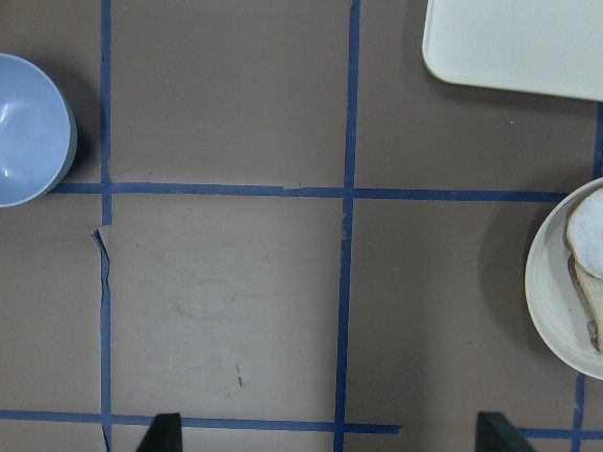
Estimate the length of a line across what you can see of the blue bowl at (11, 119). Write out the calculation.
True size ≈ 12.9 cm
Edges: (14, 56), (14, 204)
Size in pixels = 204 − 56 = 148 px
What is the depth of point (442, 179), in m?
0.47
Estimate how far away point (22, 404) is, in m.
0.50
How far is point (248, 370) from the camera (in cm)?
48.9
